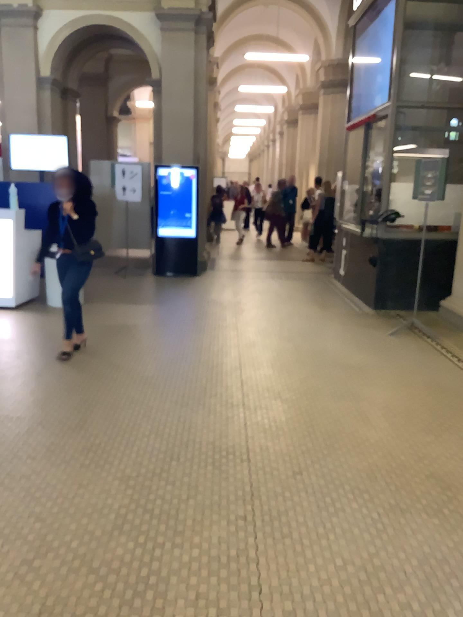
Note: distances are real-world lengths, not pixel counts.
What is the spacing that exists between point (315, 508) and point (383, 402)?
143cm

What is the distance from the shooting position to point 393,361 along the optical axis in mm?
4551

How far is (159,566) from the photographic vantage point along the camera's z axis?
2.07 meters

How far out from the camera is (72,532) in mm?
2250

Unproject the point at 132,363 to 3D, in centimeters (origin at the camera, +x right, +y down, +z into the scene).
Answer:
(-82, 52, 436)

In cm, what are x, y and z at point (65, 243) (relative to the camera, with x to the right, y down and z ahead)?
(-143, -50, 449)

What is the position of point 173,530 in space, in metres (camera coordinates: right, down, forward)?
(-0.25, 1.01, 2.29)

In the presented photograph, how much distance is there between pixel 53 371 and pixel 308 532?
8.46 feet

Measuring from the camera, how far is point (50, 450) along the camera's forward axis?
292cm

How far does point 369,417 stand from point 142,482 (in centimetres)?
161

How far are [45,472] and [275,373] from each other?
2.04 m

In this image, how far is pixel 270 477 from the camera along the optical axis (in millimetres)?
2729

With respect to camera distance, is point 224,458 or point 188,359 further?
point 188,359

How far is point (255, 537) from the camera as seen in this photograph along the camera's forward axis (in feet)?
7.40

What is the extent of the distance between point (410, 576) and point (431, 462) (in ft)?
3.15

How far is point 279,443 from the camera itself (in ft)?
10.2

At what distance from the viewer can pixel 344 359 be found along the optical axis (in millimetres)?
4574

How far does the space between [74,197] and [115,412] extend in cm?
195

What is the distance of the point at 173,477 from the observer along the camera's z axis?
2695mm
